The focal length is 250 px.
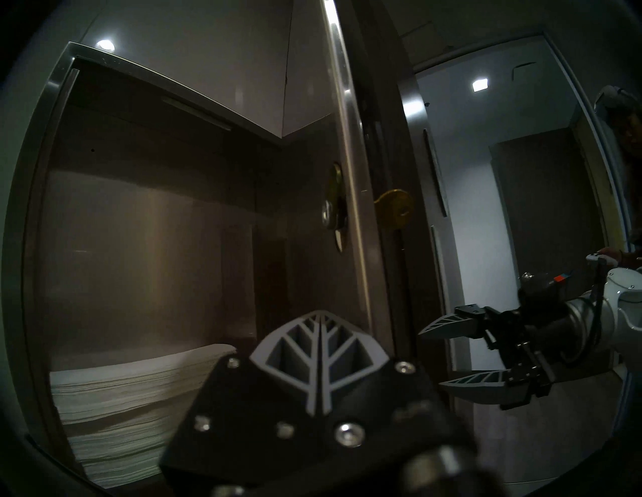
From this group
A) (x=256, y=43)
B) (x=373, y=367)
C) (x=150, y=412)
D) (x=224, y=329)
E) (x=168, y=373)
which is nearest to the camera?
(x=373, y=367)

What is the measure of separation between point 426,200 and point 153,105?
47.3cm

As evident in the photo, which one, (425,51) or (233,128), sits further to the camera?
(425,51)

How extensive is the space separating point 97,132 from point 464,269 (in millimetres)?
3033

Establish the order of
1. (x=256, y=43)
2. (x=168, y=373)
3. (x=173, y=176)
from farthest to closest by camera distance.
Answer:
(x=256, y=43) → (x=173, y=176) → (x=168, y=373)

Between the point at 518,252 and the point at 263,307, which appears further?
the point at 518,252

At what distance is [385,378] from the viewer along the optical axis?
72 mm

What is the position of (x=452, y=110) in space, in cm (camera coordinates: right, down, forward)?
(131.7, -139.0, 222.3)

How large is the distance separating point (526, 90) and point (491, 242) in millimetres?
1540

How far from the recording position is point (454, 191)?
2652mm

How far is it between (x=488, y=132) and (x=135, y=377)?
10.825 feet

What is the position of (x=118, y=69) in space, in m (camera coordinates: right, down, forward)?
(-0.258, -0.231, 0.237)

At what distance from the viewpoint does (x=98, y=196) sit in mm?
293

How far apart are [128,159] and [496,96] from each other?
2837mm

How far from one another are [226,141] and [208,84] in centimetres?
10.2

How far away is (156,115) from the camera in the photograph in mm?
332

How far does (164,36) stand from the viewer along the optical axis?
0.296 meters

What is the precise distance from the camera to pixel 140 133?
0.346m

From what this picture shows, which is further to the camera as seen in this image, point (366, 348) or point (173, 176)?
point (173, 176)

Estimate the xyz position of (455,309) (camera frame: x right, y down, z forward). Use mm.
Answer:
(185, 82, 318)

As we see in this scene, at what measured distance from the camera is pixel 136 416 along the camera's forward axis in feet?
0.720

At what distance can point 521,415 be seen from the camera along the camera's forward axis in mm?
1502

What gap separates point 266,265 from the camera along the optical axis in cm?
40.9
